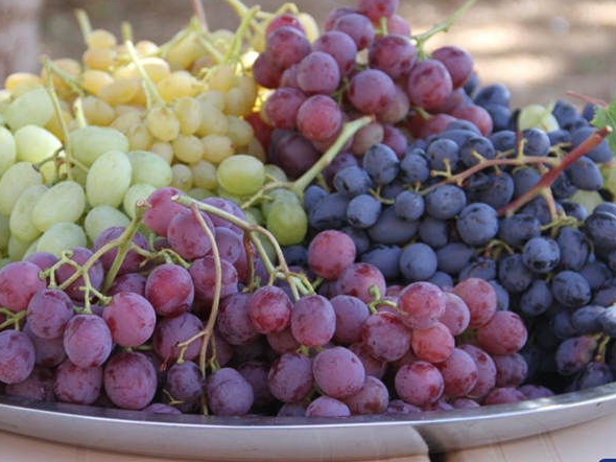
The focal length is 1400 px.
Tell me the actual length of the grape stem at (329, 154). I need it in mm. Write numbers in words.
forty-nine millimetres
Tell me how wide the grape at (129, 380) is. I need it in mm. Write numbers in words.
twenty millimetres
I need to know which of the grape at (129, 380) and the grape stem at (329, 154) is farther from the camera.
the grape stem
